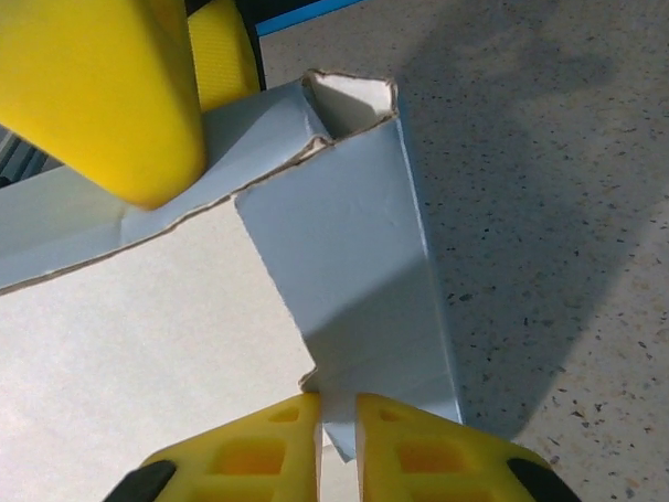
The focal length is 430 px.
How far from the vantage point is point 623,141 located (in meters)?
0.230

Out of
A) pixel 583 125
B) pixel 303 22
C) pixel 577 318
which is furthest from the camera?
pixel 303 22

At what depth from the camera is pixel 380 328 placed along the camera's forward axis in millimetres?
92

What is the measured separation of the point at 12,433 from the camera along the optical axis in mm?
93

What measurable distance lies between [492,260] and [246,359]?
5.74 inches

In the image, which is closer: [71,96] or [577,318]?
[71,96]

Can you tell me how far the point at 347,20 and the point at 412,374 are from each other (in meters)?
0.426

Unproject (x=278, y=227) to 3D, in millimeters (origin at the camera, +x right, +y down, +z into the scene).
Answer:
(-9, -4, 74)

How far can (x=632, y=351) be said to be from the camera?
0.159 meters

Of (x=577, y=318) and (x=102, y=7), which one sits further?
(x=577, y=318)

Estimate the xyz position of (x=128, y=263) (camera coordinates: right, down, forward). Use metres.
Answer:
(-0.035, 0.002, 0.073)

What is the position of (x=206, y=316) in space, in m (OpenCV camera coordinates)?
(-0.024, 0.012, 0.082)

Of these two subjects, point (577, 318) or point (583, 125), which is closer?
point (577, 318)

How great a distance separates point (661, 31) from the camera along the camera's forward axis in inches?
11.24

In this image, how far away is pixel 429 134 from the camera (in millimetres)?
278

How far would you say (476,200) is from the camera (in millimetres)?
229

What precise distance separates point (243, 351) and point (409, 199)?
45 millimetres

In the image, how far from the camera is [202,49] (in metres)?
0.114

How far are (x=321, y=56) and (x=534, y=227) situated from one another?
27.4cm

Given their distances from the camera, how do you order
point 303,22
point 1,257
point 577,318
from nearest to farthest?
point 1,257, point 577,318, point 303,22

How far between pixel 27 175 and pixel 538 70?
454mm

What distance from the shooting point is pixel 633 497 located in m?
0.132

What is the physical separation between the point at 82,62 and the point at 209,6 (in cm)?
6.7
